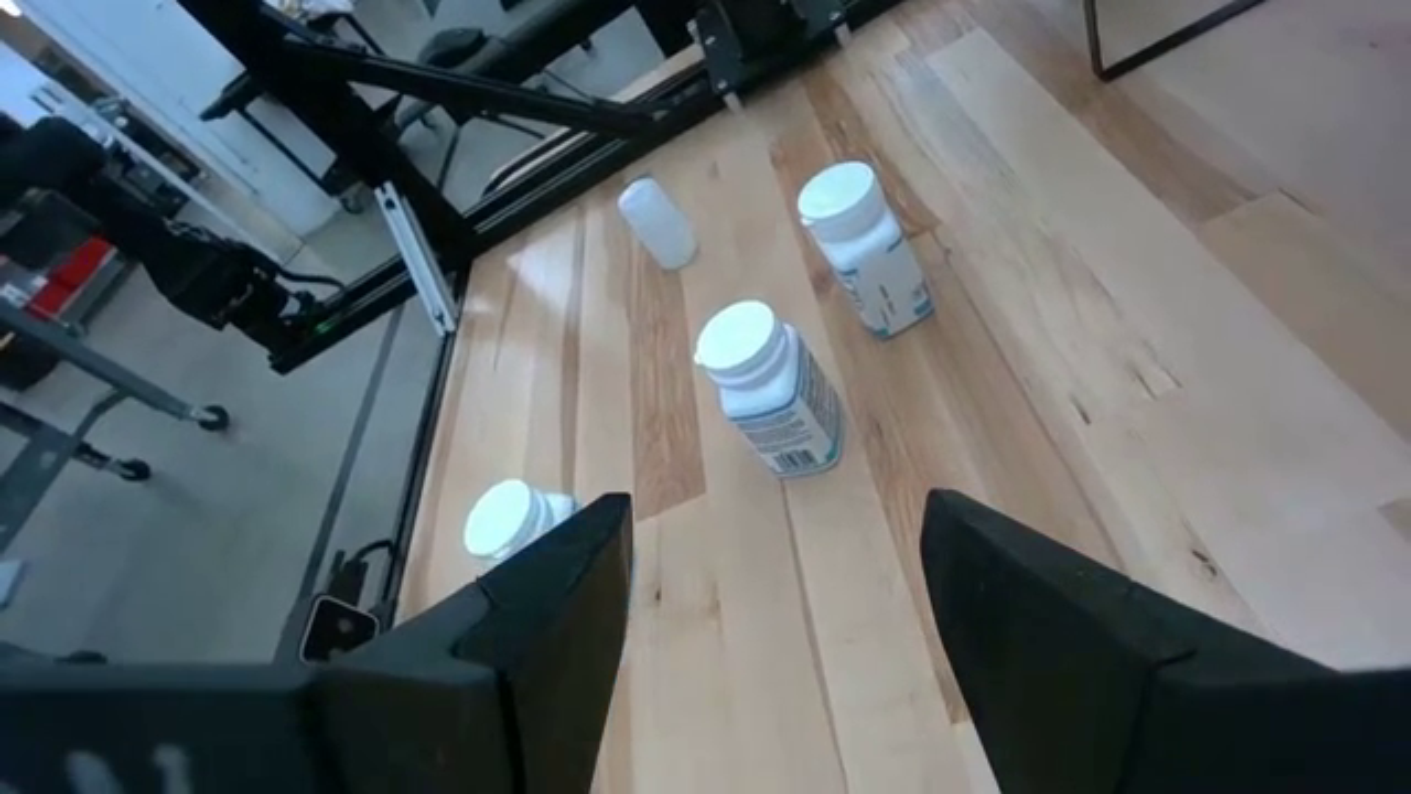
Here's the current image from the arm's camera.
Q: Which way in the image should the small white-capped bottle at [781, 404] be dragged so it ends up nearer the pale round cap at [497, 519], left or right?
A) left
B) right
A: A)
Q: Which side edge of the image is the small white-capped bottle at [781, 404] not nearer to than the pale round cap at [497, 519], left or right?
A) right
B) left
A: B)
